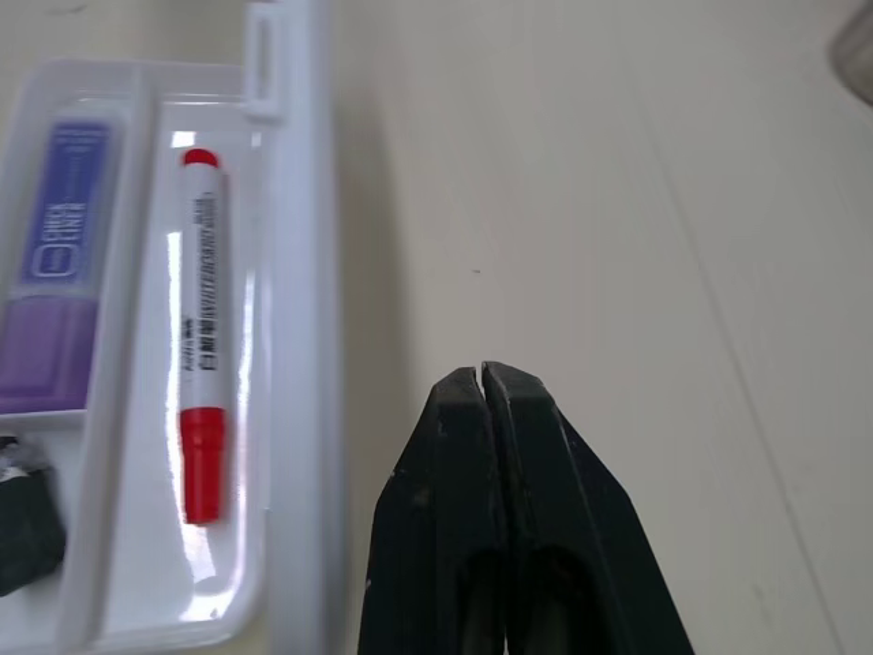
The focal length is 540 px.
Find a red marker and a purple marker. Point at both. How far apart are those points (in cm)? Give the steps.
Red marker: at (201, 367), depth: about 16.4 cm
Purple marker: at (49, 317), depth: about 15.9 cm
Offset across the image: about 4.7 cm
Depth offset = 16.4 - 15.9 = 0.5 cm
Total distance = sqrt(offset across the image^2 + depth offset^2) = sqrt(4.7^2 + 0.5^2) = 4.7 cm
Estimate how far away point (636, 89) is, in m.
0.268
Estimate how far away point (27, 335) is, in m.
0.156
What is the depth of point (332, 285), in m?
0.082
